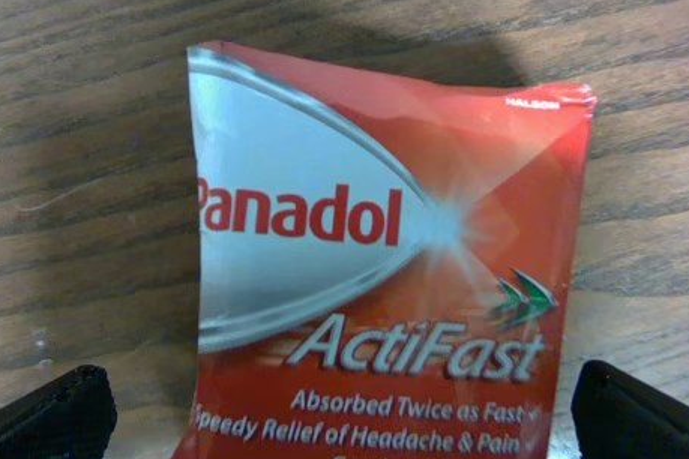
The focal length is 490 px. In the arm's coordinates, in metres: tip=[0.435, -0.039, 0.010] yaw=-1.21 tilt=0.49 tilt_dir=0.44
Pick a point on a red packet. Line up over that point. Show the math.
Red packet: pixel (389, 183)
Going straight down, the gripper lands at: (325, 388)
Gap right in the picture ≈ 0.010 m
Gap up in the picture ≈ 0.039 m
Picture right, in the arm's axes = (cos(yaw), sin(yaw)) = (cos(-1.21), sin(-1.21)) = (0.353, -0.936)
Picture up, in the arm's axes = (-sin(yaw), cos(yaw)) = (0.936, 0.353)
Move = gap right × picture right + gap up × picture up = 0.010 × (0.353, -0.936) + 0.039 × (0.936, 0.353) = (0.040, 0.004) m
Target = tip + move = (0.435, -0.039) + (0.040, 0.004) = (0.475, -0.035) m
Distance to move = √(0.040² + 0.004²) = 0.040 m
Lined up before moving (within 0.02 m)? 0.040 ≥ 0.02, so no
